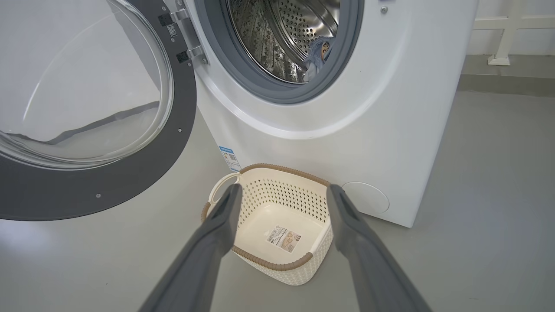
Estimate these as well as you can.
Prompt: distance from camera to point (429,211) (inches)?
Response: Roughly 19.2 inches

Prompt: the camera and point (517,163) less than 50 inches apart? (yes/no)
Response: Yes

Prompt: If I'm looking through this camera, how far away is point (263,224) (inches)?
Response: Roughly 22.1 inches

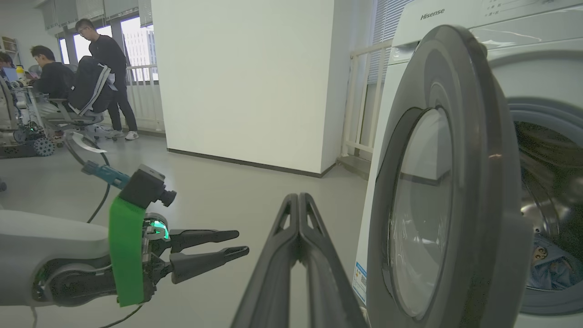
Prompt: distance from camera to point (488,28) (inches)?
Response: Roughly 12.2 inches

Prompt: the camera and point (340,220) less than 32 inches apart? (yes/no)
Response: No

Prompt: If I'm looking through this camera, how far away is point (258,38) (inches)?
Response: Roughly 61.8 inches

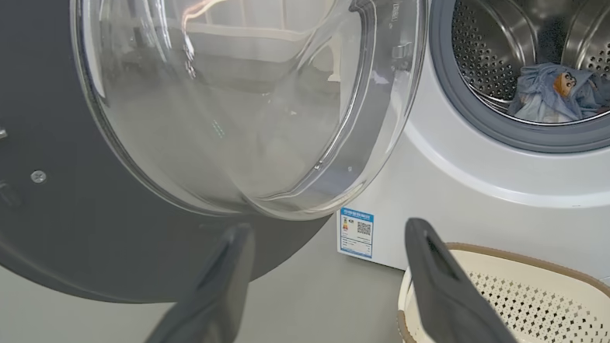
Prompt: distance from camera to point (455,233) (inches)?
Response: Roughly 23.0 inches

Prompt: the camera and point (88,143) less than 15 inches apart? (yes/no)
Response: Yes

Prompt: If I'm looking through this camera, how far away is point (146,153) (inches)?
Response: Roughly 10.2 inches

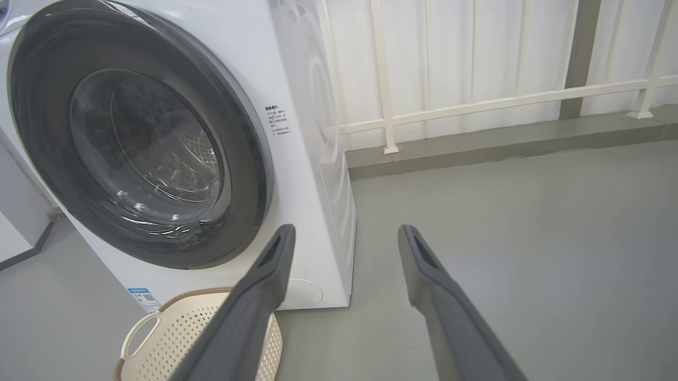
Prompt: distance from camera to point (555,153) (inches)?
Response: Roughly 43.4 inches

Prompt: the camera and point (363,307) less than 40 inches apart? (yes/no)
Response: Yes

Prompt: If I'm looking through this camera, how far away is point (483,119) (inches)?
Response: Roughly 49.4 inches

